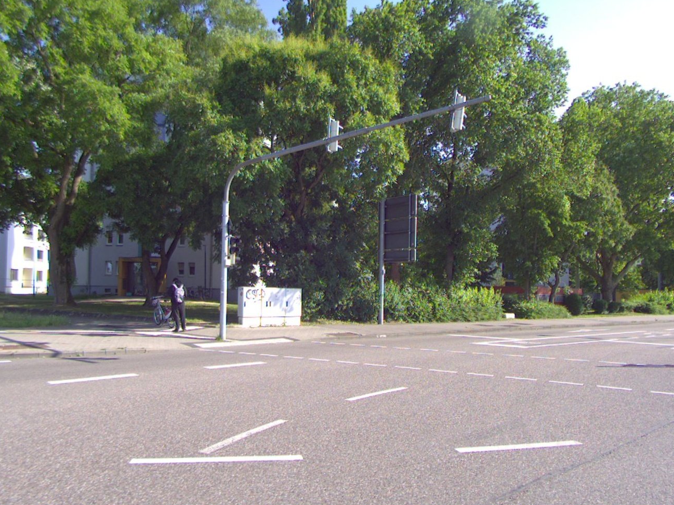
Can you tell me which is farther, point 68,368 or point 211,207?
point 211,207

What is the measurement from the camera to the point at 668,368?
34.2 feet

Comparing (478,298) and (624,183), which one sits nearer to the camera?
(478,298)

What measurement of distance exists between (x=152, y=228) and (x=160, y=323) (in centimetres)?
765

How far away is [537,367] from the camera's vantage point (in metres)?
10.2

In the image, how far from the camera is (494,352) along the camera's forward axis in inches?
493

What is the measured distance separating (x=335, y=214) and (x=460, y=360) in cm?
1436

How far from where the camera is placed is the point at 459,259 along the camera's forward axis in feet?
98.8

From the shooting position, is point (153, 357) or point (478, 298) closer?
point (153, 357)

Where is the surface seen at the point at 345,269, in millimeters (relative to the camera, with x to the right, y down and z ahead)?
(369, 759, 23496)

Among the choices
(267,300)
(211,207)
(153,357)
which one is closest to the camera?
(153,357)

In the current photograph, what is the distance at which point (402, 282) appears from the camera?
84.8ft

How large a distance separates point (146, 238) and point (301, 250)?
777 centimetres

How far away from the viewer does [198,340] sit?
14.2 meters

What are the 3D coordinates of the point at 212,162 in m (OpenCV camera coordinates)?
(-4.22, -2.91, 17.04)

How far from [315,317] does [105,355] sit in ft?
37.6

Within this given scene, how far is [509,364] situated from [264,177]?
414 inches

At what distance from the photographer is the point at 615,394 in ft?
25.1

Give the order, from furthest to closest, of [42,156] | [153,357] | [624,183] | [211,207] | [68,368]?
[624,183]
[42,156]
[211,207]
[153,357]
[68,368]

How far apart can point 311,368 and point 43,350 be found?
22.0 feet

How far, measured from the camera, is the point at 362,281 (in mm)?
23482

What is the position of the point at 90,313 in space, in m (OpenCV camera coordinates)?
(-10.50, 2.48, 20.75)

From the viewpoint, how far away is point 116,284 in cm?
4269
